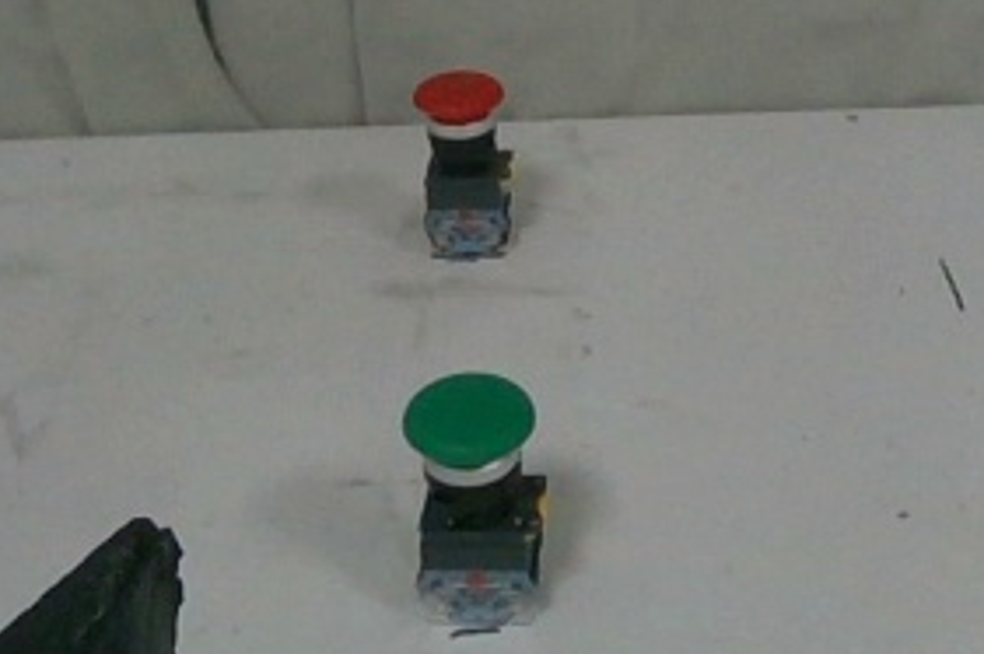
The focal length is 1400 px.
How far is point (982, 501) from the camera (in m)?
0.481
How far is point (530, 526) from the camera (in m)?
0.417
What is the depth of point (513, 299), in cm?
58.9
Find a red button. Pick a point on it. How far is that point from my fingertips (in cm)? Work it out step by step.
Where the fingertips would meet: pixel (690, 524), depth ≈ 10.0 cm
Red button: pixel (456, 99), depth ≈ 58.3 cm
Forward = object depth − fingertip depth = 58.3 − 10.0 = 48.3 cm
Right of the fingertips ≈ -6.0 cm
Down from the fingertips ≈ -6.9 cm
Total distance = √(forward² + right² + down²) = √(48.3² + (-6.0)² + (-6.9)²) = 49.2 cm
